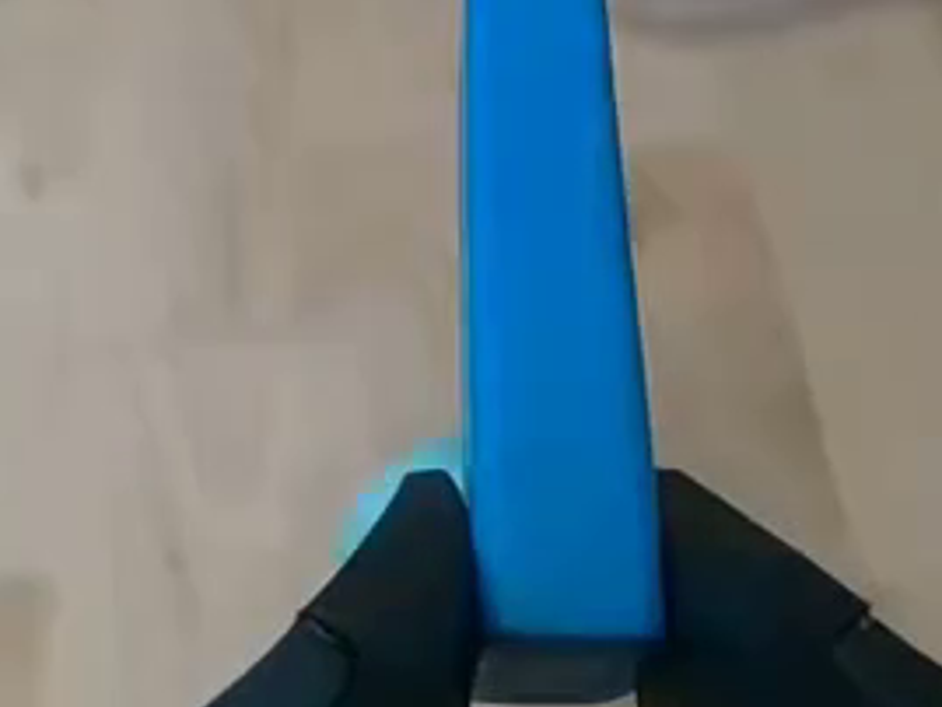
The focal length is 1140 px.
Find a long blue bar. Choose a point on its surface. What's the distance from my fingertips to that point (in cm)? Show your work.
Where the fingertips would meet: at (527, 549), depth ≈ 11.0 cm
Long blue bar: at (551, 309), depth ≈ 9.6 cm
Ahead = object depth - fingertip depth = 9.6 - 11.0 = -1.4 cm
Right of the fingertips ≈ 0.1 cm
Down from the fingertips ≈ -2.3 cm
Distance = sqrt(ahead^2 + right^2 + down^2) = sqrt((-1.4)^2 + 0.1^2 + (-2.3)^2) = 2.7 cm
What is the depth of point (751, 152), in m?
0.234
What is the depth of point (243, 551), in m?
0.201
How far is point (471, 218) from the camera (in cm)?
10.3
